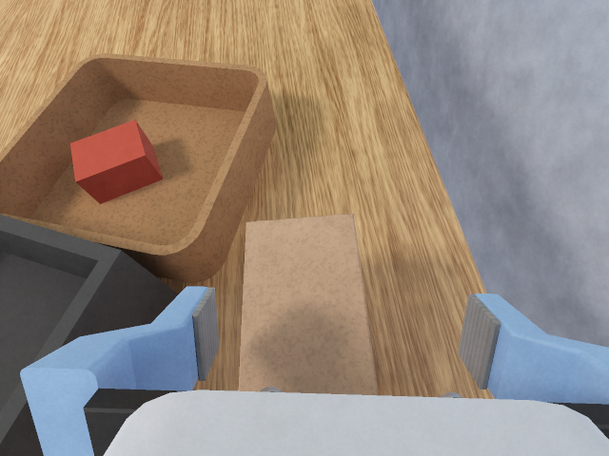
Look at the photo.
In the left-right direction, the box at (304, 309) is displaced from the claw by 0.012 m to the left.
To line the gripper up with the tray at (184, 146), it needs to move 0.114 m to the left.
In the plane perpendicular to the gripper's axis, the tool must move to align with pixel (318, 184) by 0.005 m to the left and 0.020 m up.
The along-axis distance from the fingertips to the tray at (184, 146) works out to 0.179 m.
Seen from the camera, the block at (115, 161) lies at a depth of 0.234 m.
The lateral shift required before the jaws line up with the block at (115, 161) is 0.146 m to the left.
The side-to-side move that centers the gripper on pixel (562, 68) is 0.264 m to the right.
